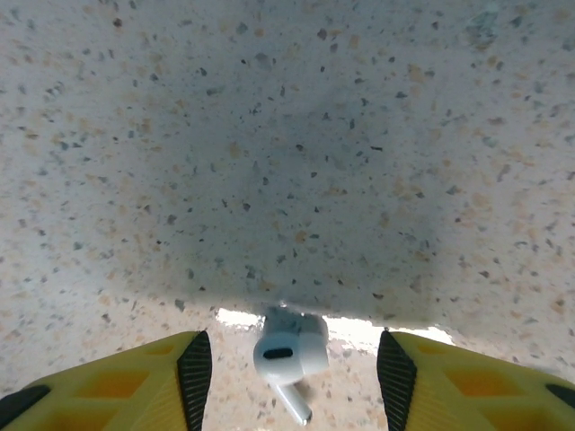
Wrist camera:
<question>Range to the white earbud @ [289, 353]? Tell me briefly.</question>
<answer>Depth: 4.2 inches.</answer>
<question>distance from camera to point [322, 371]? Answer in a sentence.</question>
<answer>It's roughly 4.5 inches from the lens.</answer>
<question>Work out how far point [221, 119] is from the camera's viewpoint. Answer in a sentence.</question>
<answer>The depth is 3.9 inches.</answer>
<question>distance from camera to point [154, 284]? Tell me briefly.</question>
<answer>About 4.5 inches from the camera.</answer>
